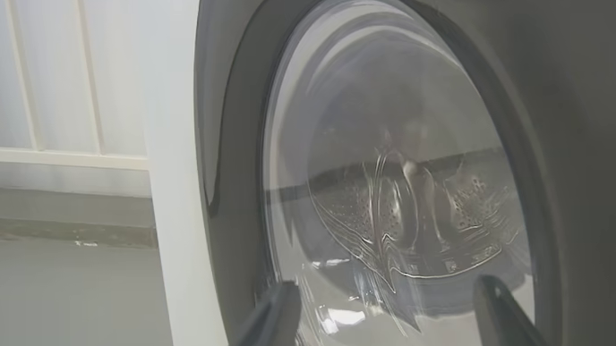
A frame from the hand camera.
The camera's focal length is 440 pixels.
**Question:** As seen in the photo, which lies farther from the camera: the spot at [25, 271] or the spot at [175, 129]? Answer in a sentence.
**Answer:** The spot at [25, 271] is the farther one.

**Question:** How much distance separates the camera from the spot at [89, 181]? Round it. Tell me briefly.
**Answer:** About 169 cm from the camera.

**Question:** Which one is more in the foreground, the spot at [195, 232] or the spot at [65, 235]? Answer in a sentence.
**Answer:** The spot at [195, 232] is nearer.

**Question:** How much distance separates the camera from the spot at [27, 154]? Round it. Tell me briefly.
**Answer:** Close to 156 cm.

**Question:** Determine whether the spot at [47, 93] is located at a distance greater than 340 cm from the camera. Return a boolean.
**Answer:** False

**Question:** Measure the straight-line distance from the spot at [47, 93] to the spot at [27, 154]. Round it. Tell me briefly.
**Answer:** 21 cm or so.

